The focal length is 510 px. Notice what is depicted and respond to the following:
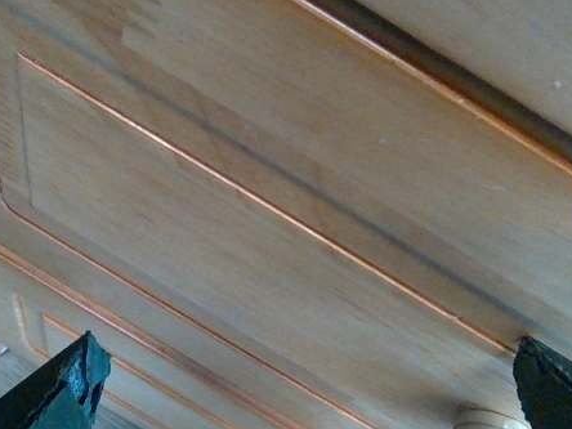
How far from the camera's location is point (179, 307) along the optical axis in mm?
148

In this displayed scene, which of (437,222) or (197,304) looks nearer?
(437,222)

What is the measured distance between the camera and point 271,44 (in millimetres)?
73

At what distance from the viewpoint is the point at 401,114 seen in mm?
74

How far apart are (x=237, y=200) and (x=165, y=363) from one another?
0.112 meters

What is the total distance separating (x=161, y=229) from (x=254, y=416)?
0.106 metres

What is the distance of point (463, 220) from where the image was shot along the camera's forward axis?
0.275 feet

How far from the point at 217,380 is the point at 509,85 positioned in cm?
14.8

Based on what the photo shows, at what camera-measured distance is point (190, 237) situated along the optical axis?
4.60 inches

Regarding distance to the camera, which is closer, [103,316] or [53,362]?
[53,362]

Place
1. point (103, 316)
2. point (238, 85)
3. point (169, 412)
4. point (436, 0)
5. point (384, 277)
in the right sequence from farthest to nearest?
1. point (169, 412)
2. point (103, 316)
3. point (384, 277)
4. point (238, 85)
5. point (436, 0)

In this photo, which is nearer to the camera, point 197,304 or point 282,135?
point 282,135

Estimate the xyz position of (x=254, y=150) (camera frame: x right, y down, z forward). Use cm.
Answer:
(-0.6, -1.1, 9.0)

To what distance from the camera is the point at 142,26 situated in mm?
80

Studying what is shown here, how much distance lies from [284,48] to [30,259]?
135mm

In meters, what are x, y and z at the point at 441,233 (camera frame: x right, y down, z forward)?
(0.026, 0.003, 0.088)

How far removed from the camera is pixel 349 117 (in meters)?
0.078

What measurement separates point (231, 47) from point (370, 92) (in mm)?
22

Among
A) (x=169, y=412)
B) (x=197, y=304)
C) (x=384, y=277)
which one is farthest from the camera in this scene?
(x=169, y=412)

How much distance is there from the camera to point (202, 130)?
3.59 inches

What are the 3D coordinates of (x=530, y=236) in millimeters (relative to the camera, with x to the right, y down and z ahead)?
(38, 3, 81)

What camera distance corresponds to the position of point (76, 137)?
0.106 meters

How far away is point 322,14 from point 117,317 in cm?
13.9
